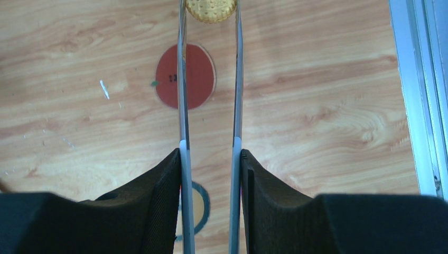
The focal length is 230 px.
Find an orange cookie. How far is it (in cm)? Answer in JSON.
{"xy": [210, 10], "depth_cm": 20.9}
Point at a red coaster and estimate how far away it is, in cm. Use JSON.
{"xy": [201, 76], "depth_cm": 29.3}
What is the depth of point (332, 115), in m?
0.29
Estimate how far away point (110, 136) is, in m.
0.30
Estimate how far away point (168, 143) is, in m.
0.30
